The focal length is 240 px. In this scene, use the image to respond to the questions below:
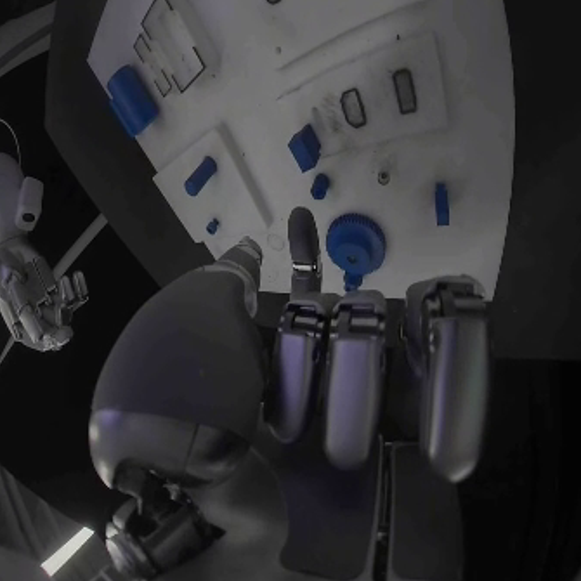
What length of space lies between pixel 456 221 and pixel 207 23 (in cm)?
24.6

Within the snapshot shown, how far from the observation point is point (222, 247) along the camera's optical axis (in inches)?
12.95

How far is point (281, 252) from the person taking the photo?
0.965ft

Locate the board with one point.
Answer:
(342,9)

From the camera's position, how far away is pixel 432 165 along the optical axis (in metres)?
0.154

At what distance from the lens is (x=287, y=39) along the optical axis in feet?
0.406

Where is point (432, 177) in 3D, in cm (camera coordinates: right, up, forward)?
(11.4, 6.8, 16.0)

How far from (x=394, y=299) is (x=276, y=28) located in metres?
0.259

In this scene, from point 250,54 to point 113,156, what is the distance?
0.315 meters

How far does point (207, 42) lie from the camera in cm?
13.9

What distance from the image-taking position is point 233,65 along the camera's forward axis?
0.154m

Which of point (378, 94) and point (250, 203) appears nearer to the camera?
point (378, 94)

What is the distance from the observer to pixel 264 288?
14.38 inches

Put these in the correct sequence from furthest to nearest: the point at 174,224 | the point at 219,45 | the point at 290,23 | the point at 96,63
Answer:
the point at 174,224 > the point at 96,63 > the point at 219,45 > the point at 290,23

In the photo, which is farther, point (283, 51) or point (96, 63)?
point (96, 63)

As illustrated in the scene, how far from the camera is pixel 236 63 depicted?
0.152m

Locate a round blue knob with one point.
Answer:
(352, 243)

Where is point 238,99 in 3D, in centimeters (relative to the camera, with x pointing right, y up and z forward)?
(-4.3, 13.4, 17.5)

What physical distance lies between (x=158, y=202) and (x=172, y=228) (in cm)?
4.8
